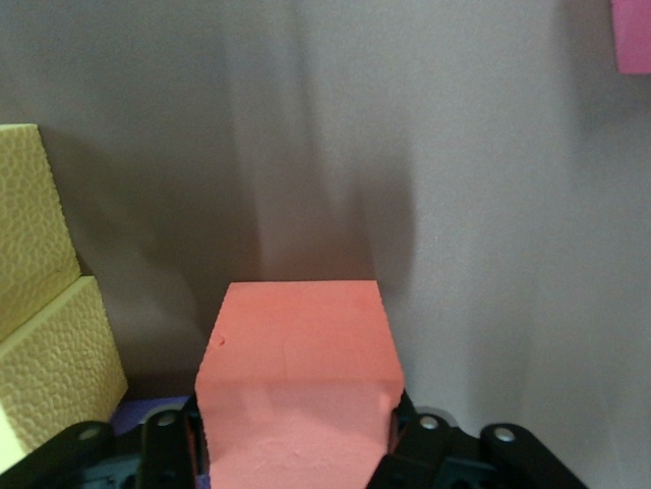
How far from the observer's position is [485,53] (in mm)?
134

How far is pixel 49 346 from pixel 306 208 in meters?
0.104

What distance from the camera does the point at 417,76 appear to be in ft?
0.449

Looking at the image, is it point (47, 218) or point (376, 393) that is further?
point (47, 218)

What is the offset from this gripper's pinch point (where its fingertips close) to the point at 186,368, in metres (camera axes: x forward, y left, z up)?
(0.019, 0.056, 0.007)

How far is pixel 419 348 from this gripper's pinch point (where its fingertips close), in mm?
57

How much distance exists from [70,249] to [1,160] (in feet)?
0.139

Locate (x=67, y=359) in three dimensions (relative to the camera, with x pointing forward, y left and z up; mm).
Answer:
(146, 98, -41)

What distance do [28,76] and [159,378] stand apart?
132 mm

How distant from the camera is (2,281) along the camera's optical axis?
0.123 metres

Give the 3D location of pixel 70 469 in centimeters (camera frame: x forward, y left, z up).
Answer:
(9.6, 6.3, -5.4)

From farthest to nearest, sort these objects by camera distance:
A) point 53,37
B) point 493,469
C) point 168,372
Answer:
1. point 168,372
2. point 53,37
3. point 493,469

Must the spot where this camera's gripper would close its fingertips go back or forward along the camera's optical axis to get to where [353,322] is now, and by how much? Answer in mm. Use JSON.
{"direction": "back", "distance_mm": 26}

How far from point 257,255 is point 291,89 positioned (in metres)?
0.065

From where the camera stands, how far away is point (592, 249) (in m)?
0.164

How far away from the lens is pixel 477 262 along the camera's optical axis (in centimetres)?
16.5

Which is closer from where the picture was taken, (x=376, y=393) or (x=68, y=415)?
(x=376, y=393)

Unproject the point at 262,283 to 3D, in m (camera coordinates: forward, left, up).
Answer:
(0.164, 0.027, -0.014)

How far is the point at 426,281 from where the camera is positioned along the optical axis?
0.168 meters

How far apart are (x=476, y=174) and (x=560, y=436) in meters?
0.154

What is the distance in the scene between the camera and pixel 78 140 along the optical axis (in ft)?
0.466

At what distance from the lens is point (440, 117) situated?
0.467 feet

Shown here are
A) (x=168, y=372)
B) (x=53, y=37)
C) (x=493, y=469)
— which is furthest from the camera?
(x=168, y=372)

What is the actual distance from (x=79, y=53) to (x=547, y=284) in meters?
0.200

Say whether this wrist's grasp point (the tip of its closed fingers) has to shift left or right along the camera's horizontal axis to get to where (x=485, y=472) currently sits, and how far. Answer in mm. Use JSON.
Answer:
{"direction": "right", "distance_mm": 51}

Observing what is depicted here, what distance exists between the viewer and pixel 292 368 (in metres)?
0.117
